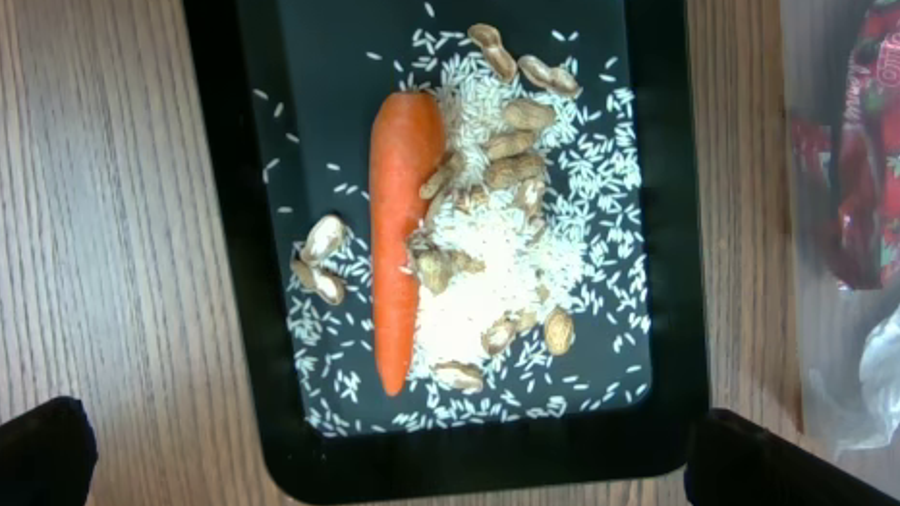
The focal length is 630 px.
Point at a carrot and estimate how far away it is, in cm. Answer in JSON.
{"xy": [410, 130], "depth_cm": 25.5}
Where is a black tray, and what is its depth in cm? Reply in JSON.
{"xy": [624, 443], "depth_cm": 29.5}
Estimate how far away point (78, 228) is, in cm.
29.8
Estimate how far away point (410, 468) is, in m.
0.302
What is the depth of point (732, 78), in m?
0.271
